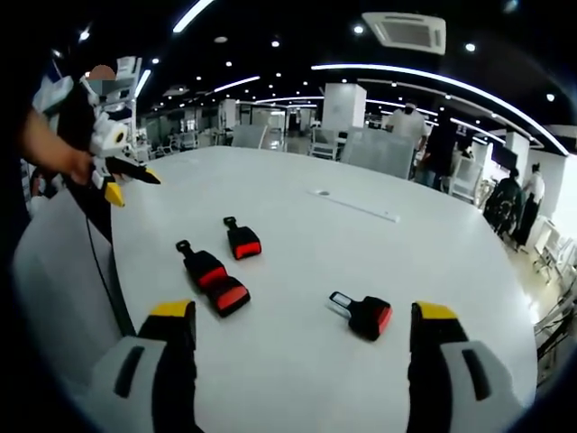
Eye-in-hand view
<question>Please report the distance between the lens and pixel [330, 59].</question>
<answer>341.1 cm</answer>
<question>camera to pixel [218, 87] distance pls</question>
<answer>504.9 cm</answer>
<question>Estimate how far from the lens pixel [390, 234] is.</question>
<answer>42.4 cm</answer>
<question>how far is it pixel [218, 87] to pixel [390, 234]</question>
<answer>717.6 cm</answer>
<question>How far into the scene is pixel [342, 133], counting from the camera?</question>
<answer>382.9 cm</answer>
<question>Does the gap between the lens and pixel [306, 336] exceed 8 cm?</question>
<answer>yes</answer>
